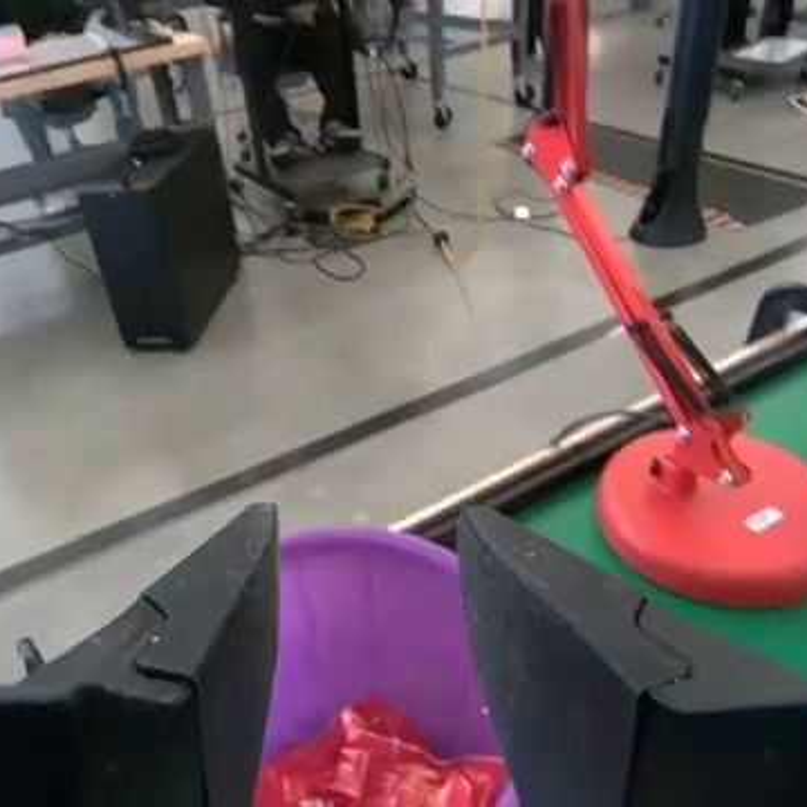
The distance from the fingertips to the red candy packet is 269 millimetres.
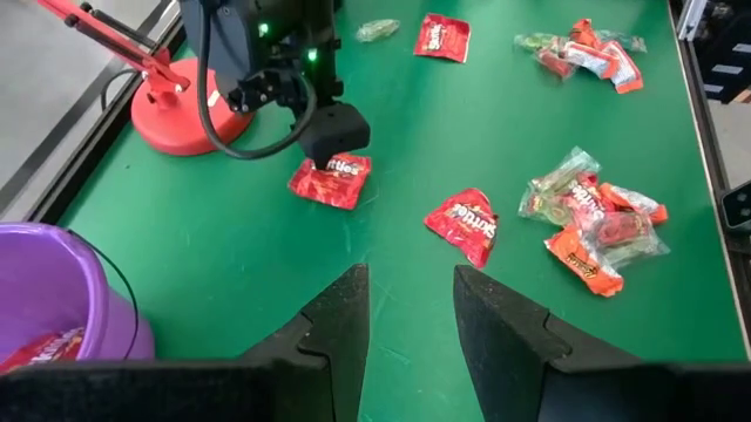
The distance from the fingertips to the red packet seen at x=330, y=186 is 327 millimetres.
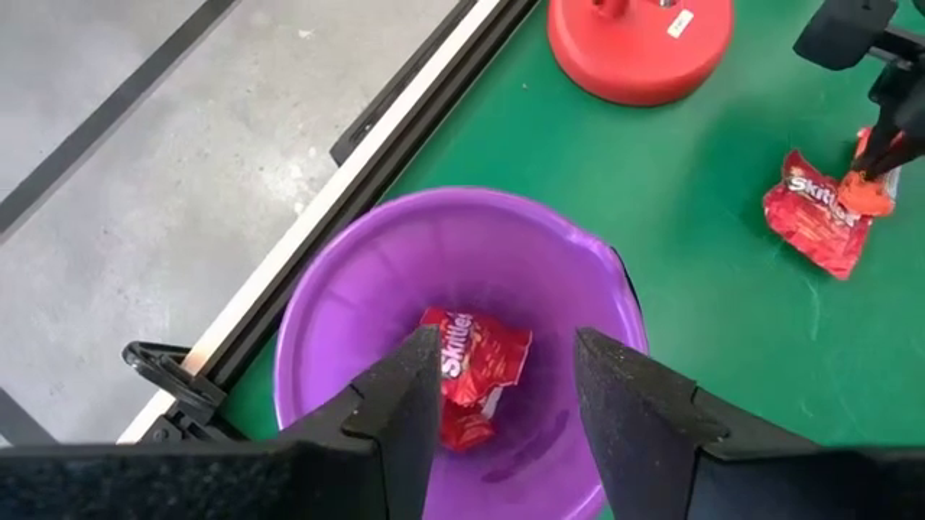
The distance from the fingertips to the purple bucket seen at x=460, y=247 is 159 millimetres.
